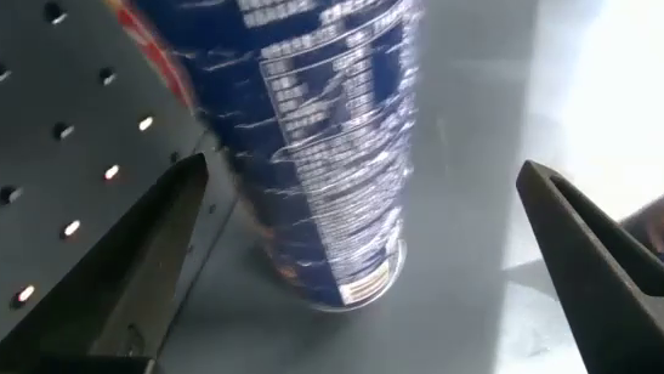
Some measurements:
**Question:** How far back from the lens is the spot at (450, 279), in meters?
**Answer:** 0.200

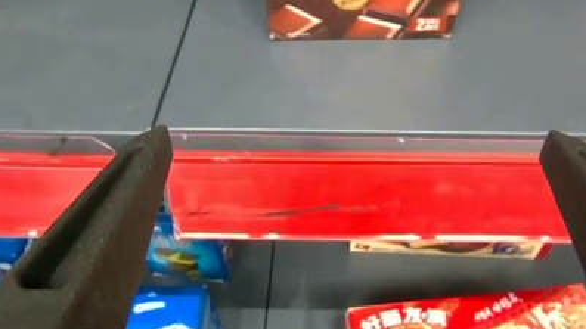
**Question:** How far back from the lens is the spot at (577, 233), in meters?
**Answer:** 0.104

